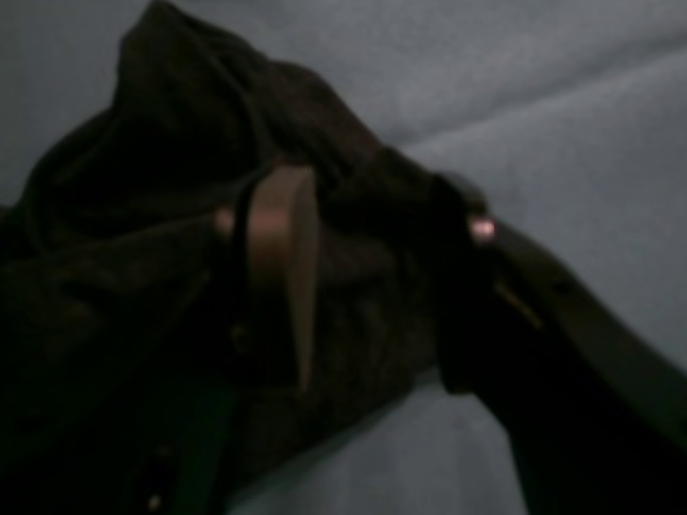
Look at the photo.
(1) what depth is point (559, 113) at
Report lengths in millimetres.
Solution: It's 195 millimetres away.
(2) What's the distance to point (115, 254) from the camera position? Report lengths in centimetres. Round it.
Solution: About 15 centimetres.
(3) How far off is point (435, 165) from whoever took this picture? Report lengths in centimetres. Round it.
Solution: Approximately 20 centimetres.
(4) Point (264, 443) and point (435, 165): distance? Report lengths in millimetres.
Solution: Straight line: 115 millimetres.
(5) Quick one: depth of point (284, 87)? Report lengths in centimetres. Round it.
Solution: About 16 centimetres.
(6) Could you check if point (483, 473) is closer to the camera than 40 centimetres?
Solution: Yes.
